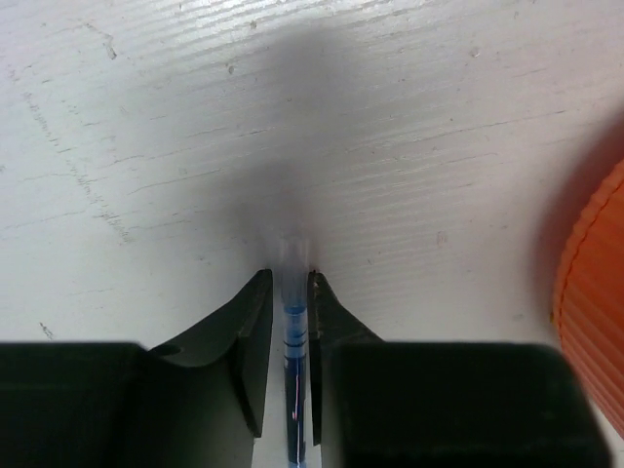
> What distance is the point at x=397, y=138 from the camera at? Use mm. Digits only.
126
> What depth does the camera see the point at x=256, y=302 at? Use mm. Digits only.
109
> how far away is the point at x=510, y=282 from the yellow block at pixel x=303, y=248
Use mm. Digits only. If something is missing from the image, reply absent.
absent
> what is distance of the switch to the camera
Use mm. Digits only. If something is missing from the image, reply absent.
absent
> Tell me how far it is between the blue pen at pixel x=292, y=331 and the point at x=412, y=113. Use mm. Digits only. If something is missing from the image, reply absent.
94
